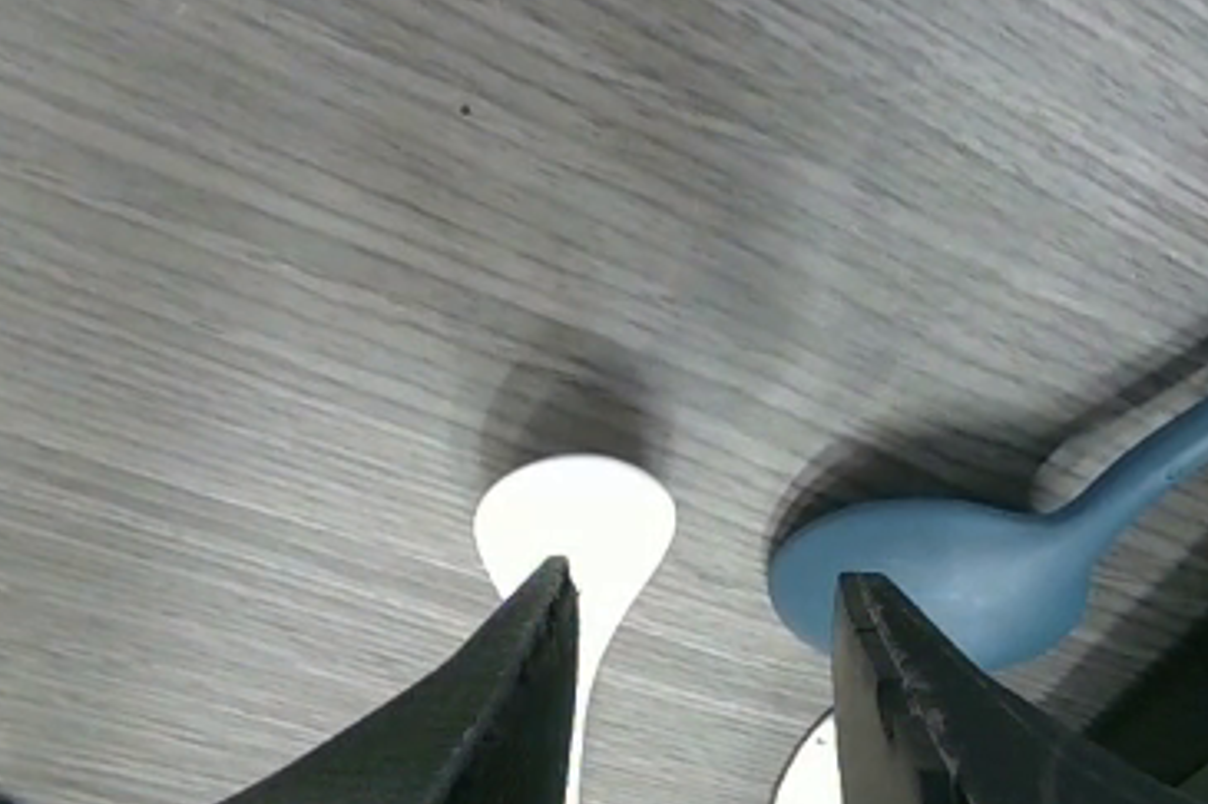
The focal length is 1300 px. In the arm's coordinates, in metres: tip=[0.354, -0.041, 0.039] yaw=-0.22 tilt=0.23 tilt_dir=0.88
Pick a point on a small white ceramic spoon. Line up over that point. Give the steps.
Small white ceramic spoon: pixel (597, 514)
Where the gripper would land: (695, 445)
Gap right in the picture ~ -0.013 m
Gap up in the picture ~ 0.000 m
Picture right, in the arm's axes = (cos(yaw), sin(yaw)) = (cos(-0.22), sin(-0.22)) = (0.976, -0.218)
Picture up, in the arm's axes = (-sin(yaw), cos(yaw)) = (0.218, 0.976)
Move = gap right * picture right + gap up * picture up = -0.013 * (0.976, -0.218) + 0.000 * (0.218, 0.976) = (-0.013, 0.003) m
New position = tip + move = (0.354, -0.041) + (-0.013, 0.003) = (0.341, -0.038) m
Length of the move = sqrt((-0.013)**2 + 0.003**2) = 0.013 m
Lined up already (within 0.02 m)? 0.013 < 0.02, so yes
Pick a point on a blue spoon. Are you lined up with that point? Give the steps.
Blue spoon: pixel (994, 574)
Where the gripper would land: (695, 445)
Gap right in the picture ~ 0.037 m
Gap up in the picture ~ -0.012 m
Picture right, in the arm's axes = (cos(yaw), sin(yaw)) = (cos(-0.22), sin(-0.22)) = (0.976, -0.218)
Picture up, in the arm's axes = (-sin(yaw), cos(yaw)) = (0.218, 0.976)
Move = gap right * picture right + gap up * picture up = 0.037 * (0.976, -0.218) + (-0.012) * (0.218, 0.976) = (0.033, -0.020) m
New position = tip + move = (0.354, -0.041) + (0.033, -0.020) = (0.387, -0.061) m
Length of the move = sqrt(0.033**2 + (-0.020)**2) = 0.039 m
Lined up (within 0.02 m)? 0.039 >= 0.02, so no
